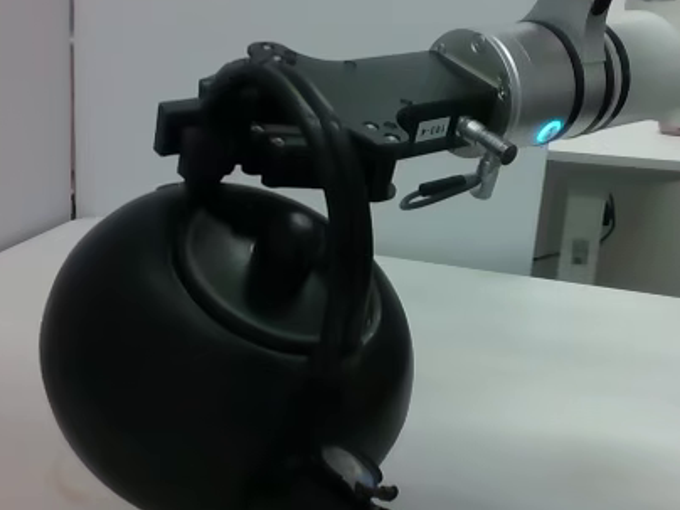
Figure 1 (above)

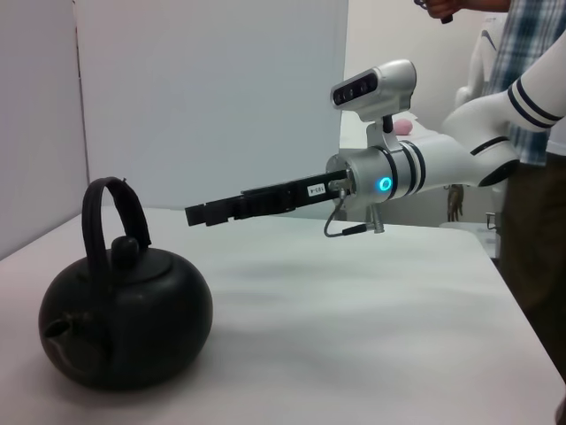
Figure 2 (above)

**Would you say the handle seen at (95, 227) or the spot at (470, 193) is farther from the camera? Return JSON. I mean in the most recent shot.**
{"result": "spot at (470, 193)"}

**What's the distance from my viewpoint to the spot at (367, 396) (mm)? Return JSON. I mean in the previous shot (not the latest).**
{"result_mm": 323}

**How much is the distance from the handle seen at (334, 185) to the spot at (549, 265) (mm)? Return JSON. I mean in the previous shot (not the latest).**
{"result_mm": 1628}

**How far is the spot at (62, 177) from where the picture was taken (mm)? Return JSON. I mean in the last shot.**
{"result_mm": 782}

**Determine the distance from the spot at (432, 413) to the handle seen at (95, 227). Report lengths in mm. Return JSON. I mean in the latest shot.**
{"result_mm": 275}

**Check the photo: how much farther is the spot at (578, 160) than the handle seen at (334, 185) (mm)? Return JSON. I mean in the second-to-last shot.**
{"result_mm": 1386}

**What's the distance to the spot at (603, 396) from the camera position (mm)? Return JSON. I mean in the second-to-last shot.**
{"result_mm": 592}

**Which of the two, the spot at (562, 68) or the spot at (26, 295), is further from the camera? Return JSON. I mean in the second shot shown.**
{"result": "spot at (26, 295)"}

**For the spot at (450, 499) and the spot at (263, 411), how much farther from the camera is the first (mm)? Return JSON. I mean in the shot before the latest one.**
{"result_mm": 165}

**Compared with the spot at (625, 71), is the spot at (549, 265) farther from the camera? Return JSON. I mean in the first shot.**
{"result": true}

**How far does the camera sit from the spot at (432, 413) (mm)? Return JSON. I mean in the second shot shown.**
{"result_mm": 396}

